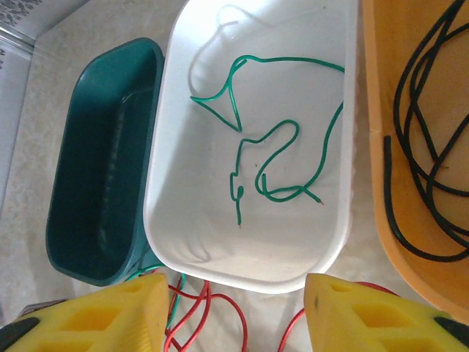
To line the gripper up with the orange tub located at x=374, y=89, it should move 2.9 inches to the right and 1.9 inches up.
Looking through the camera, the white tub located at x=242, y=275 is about 7.3 inches away.
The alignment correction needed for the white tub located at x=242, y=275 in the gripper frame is 0.2 inches to the right and 2.5 inches down.
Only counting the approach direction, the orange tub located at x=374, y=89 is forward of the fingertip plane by 3.5 inches.
